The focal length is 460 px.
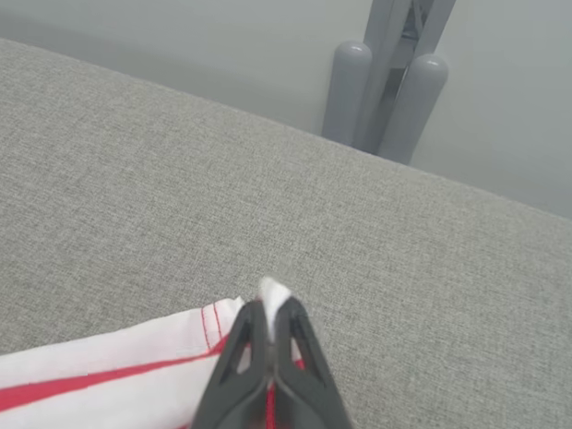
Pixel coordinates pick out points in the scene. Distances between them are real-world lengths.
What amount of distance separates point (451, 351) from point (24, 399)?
190mm

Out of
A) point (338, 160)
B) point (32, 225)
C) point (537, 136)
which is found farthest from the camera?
point (537, 136)

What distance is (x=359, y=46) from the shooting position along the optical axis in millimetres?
461

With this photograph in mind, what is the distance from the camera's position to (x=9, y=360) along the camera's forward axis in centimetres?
17.2

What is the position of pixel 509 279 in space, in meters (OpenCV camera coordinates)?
(0.125, 0.037, 0.262)

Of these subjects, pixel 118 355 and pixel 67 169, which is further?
pixel 67 169

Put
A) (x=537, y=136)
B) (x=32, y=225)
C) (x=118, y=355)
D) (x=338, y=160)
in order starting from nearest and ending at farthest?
(x=118, y=355) < (x=32, y=225) < (x=338, y=160) < (x=537, y=136)

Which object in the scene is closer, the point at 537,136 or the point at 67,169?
the point at 67,169

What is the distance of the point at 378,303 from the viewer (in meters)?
0.236

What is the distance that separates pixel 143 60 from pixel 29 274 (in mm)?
426

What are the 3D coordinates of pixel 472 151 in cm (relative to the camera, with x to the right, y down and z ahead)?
(20.8, -7.0, 52.6)

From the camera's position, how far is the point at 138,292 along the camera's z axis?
0.211 metres

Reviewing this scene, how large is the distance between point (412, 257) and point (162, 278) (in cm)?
13.6

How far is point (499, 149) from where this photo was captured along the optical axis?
0.521 metres

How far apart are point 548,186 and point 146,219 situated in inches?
19.22

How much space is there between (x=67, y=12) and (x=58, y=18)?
0.021 m

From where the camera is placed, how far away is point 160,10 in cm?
50.3

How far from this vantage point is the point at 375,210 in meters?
0.270

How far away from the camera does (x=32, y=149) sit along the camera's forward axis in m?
0.252

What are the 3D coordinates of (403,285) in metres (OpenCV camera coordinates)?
(0.062, 0.038, 0.245)

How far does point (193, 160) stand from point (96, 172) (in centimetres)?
5.5

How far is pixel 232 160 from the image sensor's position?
0.273 metres
